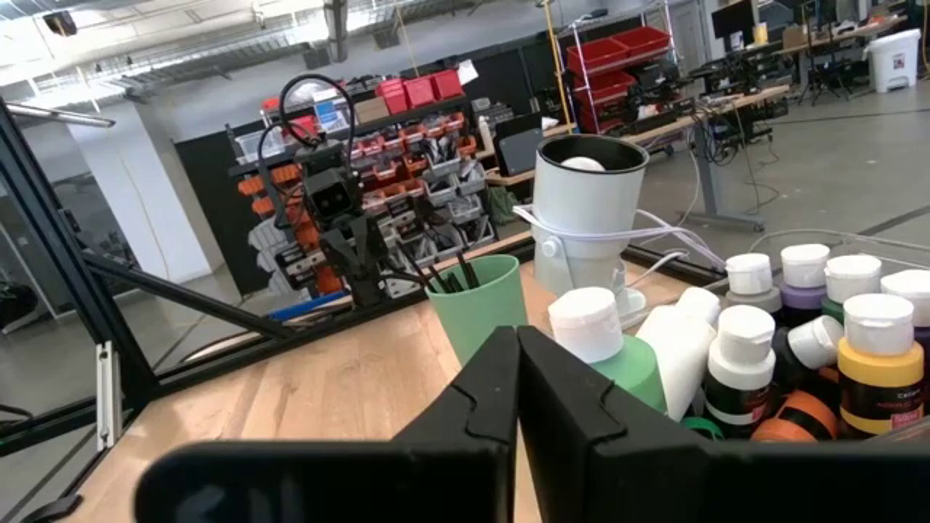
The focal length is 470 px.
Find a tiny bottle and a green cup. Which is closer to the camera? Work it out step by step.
Tiny bottle: at (741, 358), depth ≈ 26.7 cm
Green cup: at (480, 310), depth ≈ 38.9 cm
Depths: 26.7 < 38.9
Closer to the camera: tiny bottle
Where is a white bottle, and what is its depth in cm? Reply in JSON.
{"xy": [676, 329], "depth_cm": 30.2}
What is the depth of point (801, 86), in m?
5.350
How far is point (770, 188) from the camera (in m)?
3.325
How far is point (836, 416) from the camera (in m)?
0.275
